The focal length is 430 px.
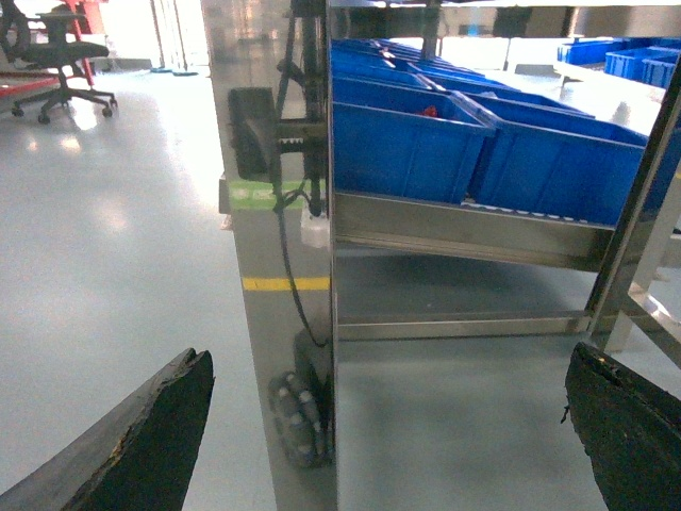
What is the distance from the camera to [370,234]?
0.848 metres

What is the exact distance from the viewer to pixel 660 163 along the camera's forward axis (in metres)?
0.714

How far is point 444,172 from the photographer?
0.844 metres

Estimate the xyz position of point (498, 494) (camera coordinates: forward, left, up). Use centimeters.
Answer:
(65.9, -23.3, -36.0)

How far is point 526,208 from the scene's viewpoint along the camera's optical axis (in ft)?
2.974

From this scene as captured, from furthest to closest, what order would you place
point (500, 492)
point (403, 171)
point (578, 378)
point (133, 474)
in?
1. point (403, 171)
2. point (500, 492)
3. point (578, 378)
4. point (133, 474)

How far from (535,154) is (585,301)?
49.0 centimetres

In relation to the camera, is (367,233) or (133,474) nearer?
(133,474)

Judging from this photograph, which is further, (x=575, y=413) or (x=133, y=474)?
(x=575, y=413)

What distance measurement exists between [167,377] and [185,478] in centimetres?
2.3

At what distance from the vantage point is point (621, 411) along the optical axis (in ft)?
0.265

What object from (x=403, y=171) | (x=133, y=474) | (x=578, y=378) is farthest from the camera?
(x=403, y=171)

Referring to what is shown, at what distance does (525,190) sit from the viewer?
881mm

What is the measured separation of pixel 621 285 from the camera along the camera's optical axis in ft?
2.668

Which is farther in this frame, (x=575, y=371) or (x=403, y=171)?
(x=403, y=171)

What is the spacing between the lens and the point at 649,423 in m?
0.075

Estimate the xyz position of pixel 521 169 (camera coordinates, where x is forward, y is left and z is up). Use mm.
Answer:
(856, -347, 188)

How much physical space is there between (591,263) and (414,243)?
1.308 ft

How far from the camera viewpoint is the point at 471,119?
2.942 ft

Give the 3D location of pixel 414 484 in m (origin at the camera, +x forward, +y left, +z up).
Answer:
(0.670, -0.103, -0.349)

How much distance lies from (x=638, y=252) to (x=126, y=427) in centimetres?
89.7
